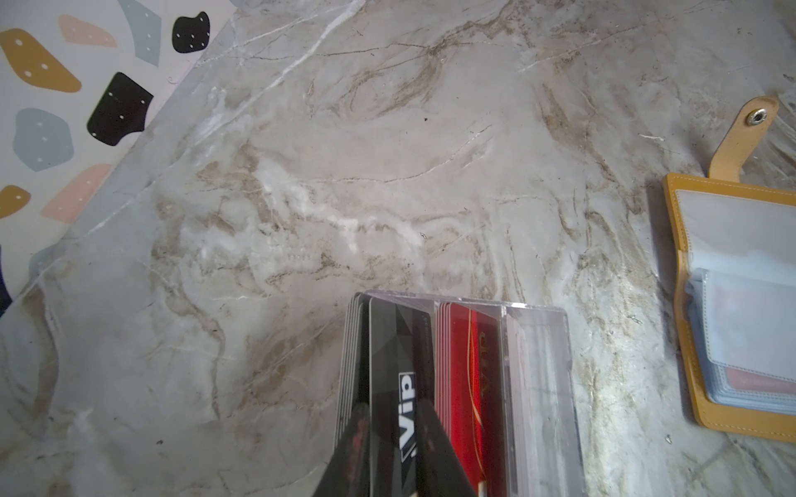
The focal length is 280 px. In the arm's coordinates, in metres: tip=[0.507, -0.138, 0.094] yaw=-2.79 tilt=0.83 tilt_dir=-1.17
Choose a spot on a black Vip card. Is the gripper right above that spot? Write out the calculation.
Black Vip card: pixel (404, 344)
Spot straight below the gripper: (393, 417)
Gap right in the image ≈ 0.005 m
Gap up in the image ≈ 0.026 m
Image right, in the arm's axes = (cos(yaw), sin(yaw)) = (cos(-2.79), sin(-2.79)) = (-0.939, -0.344)
Image up, in the arm's axes = (-sin(yaw), cos(yaw)) = (0.344, -0.939)
Move = gap right · image right + gap up · image up = 0.005 · (-0.939, -0.344) + 0.026 · (0.344, -0.939) = (0.004, -0.026) m
New position = tip + move = (0.507, -0.138) + (0.004, -0.026) = (0.511, -0.164) m
Distance to move = √(0.004² + (-0.026)²) = 0.026 m
Lined up (within 0.02 m)? 0.026 ≥ 0.02, so no
